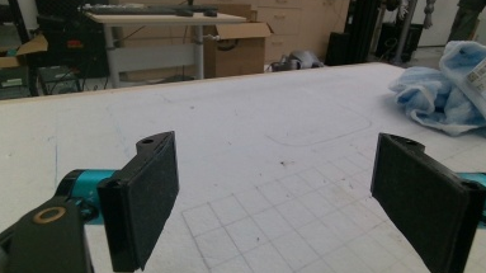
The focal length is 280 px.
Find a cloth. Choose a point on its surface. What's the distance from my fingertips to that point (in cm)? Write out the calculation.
Where the fingertips would meet: pixel (272, 154), depth ≈ 11.4 cm
Cloth: pixel (439, 98), depth ≈ 33.4 cm
Ahead = object depth - fingertip depth = 33.4 - 11.4 = 22.0 cm
Right of the fingertips ≈ 22.3 cm
Down from the fingertips ≈ -5.3 cm
Total distance = √(ahead² + right² + down²) = √(22.0² + 22.3² + (-5.3)²) = 31.8 cm
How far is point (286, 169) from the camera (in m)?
0.234
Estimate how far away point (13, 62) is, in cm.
176.3
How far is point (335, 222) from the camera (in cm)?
18.1
